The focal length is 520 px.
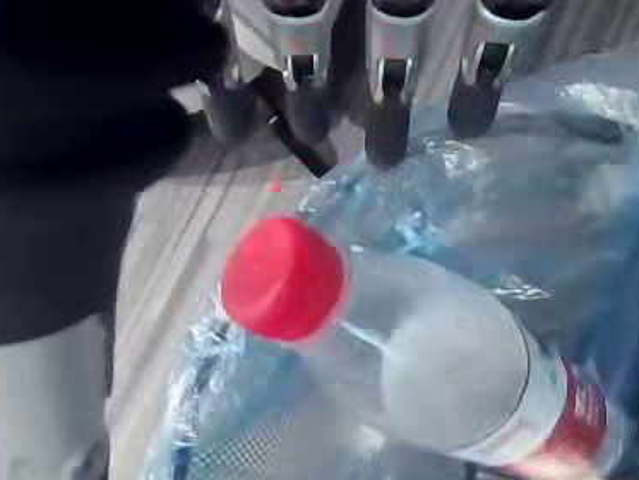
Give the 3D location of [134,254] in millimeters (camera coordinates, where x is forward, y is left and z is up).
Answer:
(866, 307, -24)

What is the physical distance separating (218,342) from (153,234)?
679mm

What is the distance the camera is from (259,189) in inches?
28.53

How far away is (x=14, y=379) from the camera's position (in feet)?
0.29

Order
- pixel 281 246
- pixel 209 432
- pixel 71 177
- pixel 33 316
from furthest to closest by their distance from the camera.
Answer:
pixel 209 432
pixel 281 246
pixel 33 316
pixel 71 177

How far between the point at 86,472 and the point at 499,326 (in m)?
0.12

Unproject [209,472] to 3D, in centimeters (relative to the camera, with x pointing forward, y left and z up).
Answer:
(20.5, 4.4, -9.3)

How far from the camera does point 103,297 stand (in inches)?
3.38

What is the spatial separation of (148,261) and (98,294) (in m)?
0.79

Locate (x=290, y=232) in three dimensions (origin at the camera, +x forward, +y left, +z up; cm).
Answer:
(13.4, 0.7, 0.2)

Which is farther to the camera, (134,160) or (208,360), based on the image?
(208,360)

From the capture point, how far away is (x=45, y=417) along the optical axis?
97 millimetres

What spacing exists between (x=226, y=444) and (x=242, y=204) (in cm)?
54.0

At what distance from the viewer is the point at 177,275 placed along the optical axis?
29.95 inches

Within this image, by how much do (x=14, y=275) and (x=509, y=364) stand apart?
13.9 cm

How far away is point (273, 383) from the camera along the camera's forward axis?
23.6 centimetres

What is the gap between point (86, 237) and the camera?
0.07 metres

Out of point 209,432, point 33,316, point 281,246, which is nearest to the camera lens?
point 33,316

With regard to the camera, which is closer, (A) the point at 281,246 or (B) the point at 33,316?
(B) the point at 33,316

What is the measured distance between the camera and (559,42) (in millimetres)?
509

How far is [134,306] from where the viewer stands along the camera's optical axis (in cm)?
79.4

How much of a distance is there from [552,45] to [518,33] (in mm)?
475

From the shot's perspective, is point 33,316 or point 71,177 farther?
point 33,316
